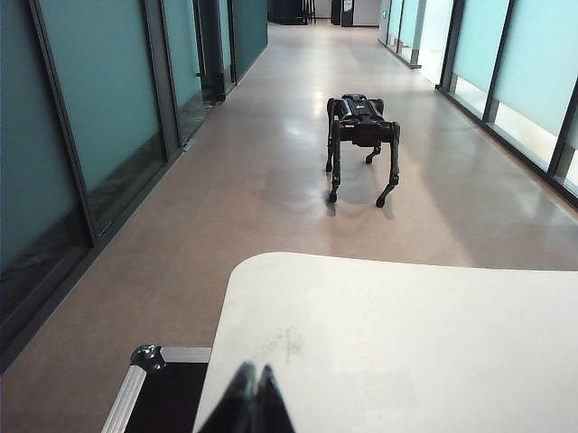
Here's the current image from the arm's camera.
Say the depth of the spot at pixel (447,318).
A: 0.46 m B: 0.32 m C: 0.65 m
B
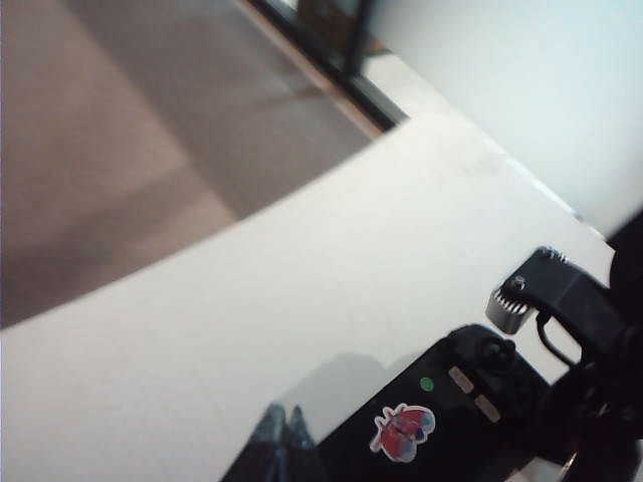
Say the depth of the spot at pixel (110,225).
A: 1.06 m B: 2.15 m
A
